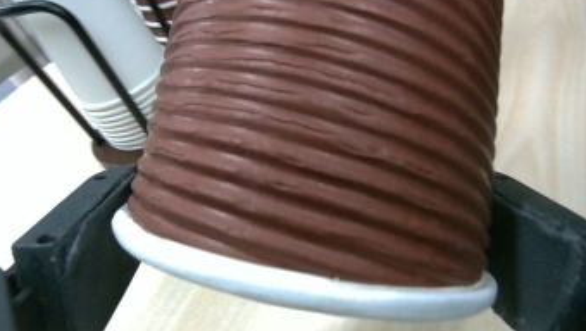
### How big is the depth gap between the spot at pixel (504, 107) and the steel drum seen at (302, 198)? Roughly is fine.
I'd need a view that shows the steel drum, and this one doesn't.

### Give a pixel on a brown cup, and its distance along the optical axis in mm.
(330, 121), 56 mm

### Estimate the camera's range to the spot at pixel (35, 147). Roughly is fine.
335 mm

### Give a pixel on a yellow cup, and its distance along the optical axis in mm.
I can't find the yellow cup in this picture.

